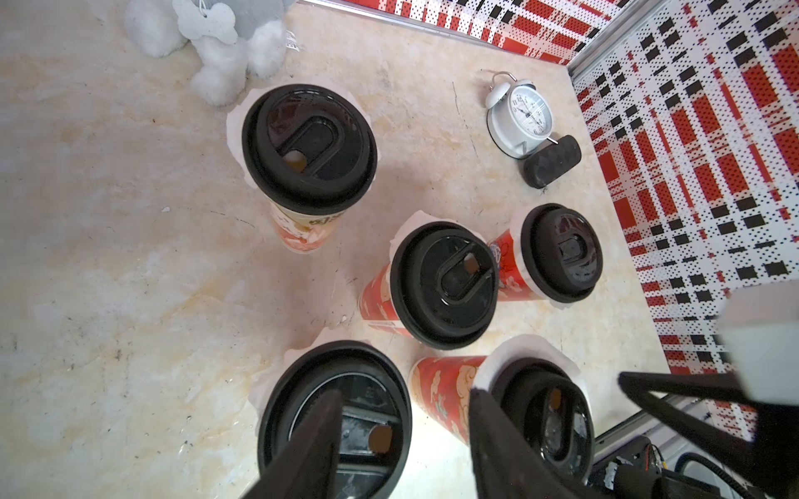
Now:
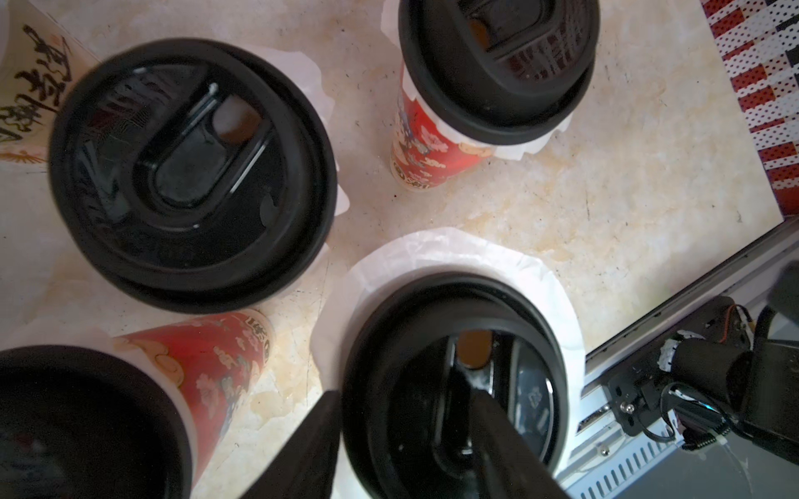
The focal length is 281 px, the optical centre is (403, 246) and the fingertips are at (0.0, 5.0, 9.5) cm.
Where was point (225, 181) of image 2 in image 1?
[473, 289]
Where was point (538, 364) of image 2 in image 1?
[581, 411]
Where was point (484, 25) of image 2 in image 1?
[559, 250]
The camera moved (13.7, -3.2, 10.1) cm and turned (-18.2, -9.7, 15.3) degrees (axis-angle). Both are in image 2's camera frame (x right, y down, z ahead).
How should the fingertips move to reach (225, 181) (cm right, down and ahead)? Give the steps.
In image 1: (473, 289)
Lens distortion: small
Corrected for the turn = (473, 289) rotated by (18.2, 9.7, -15.3) degrees = (525, 171)
Disparity in x = 525 − 225 = 300 px
Pixels from centre = 525 − 403 = 122 px
Depth = (focal length × move right − pixels from centre × move ahead) ÷ disparity = (281 × 13.7 − 122 × 10.1) ÷ 300 = (3849.7 − 1232.2) ÷ 300 = 2617.5 ÷ 300 = 8.7 cm
Right of the camera = (x − centre x) × depth ÷ focal length = (225 − 403) × 8.7 ÷ 281 = -5.5 cm
Down from the camera = (y − centre y) × depth ÷ focal length = (181 − 246) × 8.7 ÷ 281 = -2.0 cm
From the fingertips = (right, down, depth) − fingertips = (-5.5, -2.0, 8.7) − (0.0, 5.0, 9.5) = (-5.5, -7.0, -0.8) cm
Would closing now pinch that exact spot? no
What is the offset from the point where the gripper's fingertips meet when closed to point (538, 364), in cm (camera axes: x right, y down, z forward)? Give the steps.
In image 1: (581, 411)
Lens distortion: small
Corrected for the turn = (581, 411) rotated by (18.2, 9.7, -15.3) degrees = (660, 264)
Disparity in x = 660 − 538 = 122 px
Pixels from centre = 660 − 403 = 257 px
Depth = (focal length × move right − pixels from centre × move ahead) ÷ disparity = (281 × 13.7 − 257 × 10.1) ÷ 122 = (3849.7 − 2595.7) ÷ 122 = 1254 ÷ 122 = 10.3 cm
Right of the camera ≈ 4.9 cm
Down from the camera ≈ 4.0 cm
From the fingertips = (right, down, depth) − fingertips = (4.9, 4.0, 10.3) − (0.0, 5.0, 9.5) = (4.9, -1.0, 0.8) cm
Would closing now pinch that exact spot? maybe
